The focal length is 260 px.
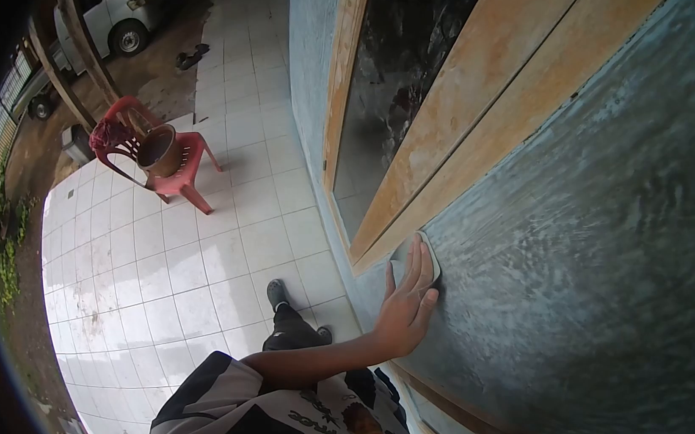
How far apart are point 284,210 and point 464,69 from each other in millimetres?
1589

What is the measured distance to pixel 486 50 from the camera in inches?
6.25

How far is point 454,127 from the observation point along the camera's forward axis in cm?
23.8

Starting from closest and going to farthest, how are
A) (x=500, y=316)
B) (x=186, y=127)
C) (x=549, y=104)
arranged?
(x=549, y=104) < (x=500, y=316) < (x=186, y=127)

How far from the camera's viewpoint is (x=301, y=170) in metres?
1.79

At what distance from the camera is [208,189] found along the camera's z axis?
1.66 meters

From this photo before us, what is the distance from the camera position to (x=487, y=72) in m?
0.17

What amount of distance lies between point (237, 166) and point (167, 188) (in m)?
0.59

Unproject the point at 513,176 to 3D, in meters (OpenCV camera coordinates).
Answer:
(0.137, -0.034, 0.182)

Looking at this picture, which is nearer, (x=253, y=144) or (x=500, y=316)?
(x=500, y=316)

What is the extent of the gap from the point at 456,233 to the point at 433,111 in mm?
146

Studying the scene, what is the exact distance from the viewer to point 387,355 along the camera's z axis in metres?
0.34

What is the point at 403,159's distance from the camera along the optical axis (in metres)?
0.37

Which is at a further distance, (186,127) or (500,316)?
(186,127)

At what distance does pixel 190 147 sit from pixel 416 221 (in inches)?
54.89

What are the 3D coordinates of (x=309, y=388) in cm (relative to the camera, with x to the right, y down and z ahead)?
(-7.0, 27.5, 35.2)

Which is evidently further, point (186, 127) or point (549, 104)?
point (186, 127)

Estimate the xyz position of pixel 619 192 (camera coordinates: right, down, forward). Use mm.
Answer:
(159, -13, 89)

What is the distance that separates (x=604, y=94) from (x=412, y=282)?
34.0 cm

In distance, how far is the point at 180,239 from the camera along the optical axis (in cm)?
155.0

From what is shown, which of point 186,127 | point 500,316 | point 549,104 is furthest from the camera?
point 186,127

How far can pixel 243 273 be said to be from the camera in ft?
5.02

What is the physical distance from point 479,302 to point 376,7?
1.499 feet
